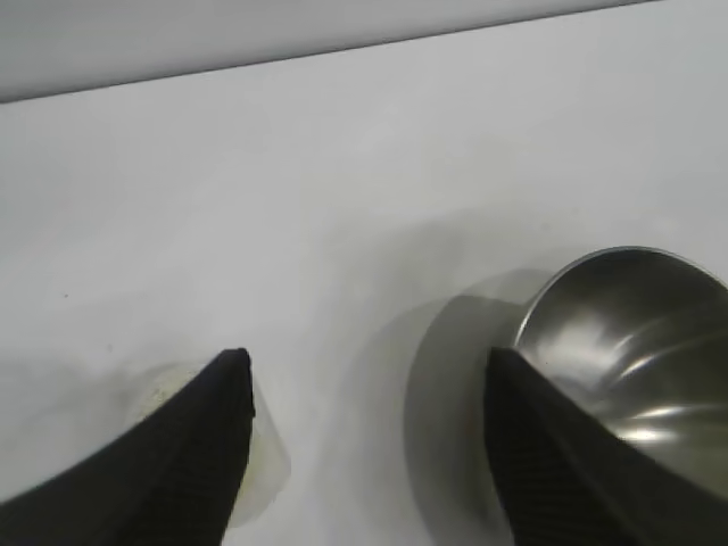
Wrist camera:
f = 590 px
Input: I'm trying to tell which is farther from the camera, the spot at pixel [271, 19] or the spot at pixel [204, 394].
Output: the spot at pixel [271, 19]
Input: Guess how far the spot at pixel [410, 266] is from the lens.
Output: 394 millimeters
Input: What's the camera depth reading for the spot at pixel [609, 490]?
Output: 73 millimeters
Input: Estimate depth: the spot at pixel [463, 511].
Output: 359 millimeters
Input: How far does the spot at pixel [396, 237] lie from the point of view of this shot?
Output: 397 millimeters
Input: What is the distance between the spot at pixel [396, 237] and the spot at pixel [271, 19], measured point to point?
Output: 161 millimeters
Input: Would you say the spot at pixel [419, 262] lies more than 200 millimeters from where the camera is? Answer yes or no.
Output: yes
